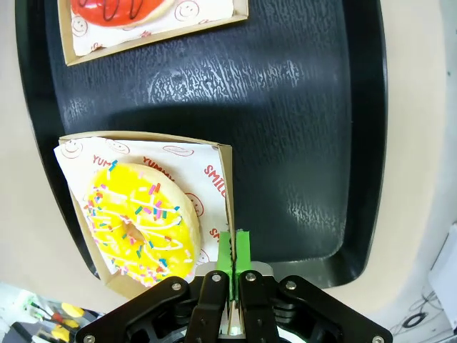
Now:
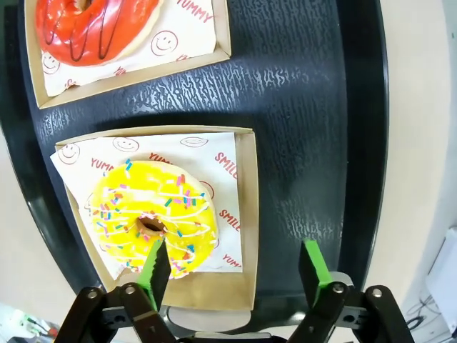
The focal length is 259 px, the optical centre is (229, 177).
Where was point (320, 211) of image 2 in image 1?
[327, 170]
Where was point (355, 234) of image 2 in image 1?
[361, 193]
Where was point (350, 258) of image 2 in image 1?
[356, 219]
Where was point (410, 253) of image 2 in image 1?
[414, 221]
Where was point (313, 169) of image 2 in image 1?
[320, 128]
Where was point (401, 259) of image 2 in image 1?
[406, 227]
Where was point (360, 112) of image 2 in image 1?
[362, 75]
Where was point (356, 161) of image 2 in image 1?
[360, 121]
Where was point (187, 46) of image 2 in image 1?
[207, 13]
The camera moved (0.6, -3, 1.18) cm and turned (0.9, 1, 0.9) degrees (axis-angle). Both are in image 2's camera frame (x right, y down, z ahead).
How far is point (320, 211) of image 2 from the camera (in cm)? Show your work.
In image 1: (327, 170)
Lens distortion: too large to triangulate
Estimated depth ≈ 19.0 cm
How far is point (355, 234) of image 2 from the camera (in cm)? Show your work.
In image 1: (361, 193)
Lens distortion: too large to triangulate
Estimated depth ≈ 18.3 cm
